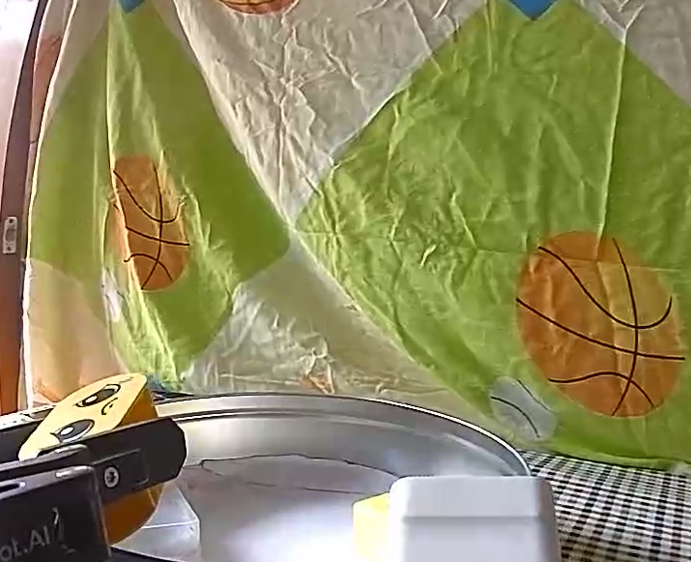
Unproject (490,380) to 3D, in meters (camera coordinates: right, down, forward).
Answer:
(0.137, 0.093, 0.544)

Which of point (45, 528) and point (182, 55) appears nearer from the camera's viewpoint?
point (45, 528)

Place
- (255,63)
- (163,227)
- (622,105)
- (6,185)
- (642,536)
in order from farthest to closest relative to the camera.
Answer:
(6,185) > (163,227) > (255,63) > (622,105) > (642,536)

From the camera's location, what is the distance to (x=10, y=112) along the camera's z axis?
0.80 m

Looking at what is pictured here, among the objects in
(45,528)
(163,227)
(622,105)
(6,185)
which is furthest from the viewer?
(6,185)

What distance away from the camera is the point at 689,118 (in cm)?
45.1

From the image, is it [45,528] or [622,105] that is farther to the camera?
[622,105]

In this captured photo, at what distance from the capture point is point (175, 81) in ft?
2.31

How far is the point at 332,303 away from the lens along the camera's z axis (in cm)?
62.0

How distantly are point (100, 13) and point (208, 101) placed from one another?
0.925 feet

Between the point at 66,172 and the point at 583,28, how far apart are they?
659 mm

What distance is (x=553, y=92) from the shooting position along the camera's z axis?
0.50 metres

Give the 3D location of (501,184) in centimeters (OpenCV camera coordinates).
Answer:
(13.5, -9.1, 52.1)

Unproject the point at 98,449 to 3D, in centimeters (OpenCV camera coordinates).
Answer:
(-6.7, 4.0, 14.3)

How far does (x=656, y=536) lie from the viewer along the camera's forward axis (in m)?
0.34

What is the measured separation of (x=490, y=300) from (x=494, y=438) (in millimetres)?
219

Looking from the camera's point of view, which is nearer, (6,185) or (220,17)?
(220,17)

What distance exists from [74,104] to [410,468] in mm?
693

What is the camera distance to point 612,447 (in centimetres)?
49.0

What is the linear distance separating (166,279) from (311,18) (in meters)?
0.33

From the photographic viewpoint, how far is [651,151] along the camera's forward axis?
46.4cm

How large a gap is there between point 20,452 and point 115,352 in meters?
0.62

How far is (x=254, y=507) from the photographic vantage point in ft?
1.21
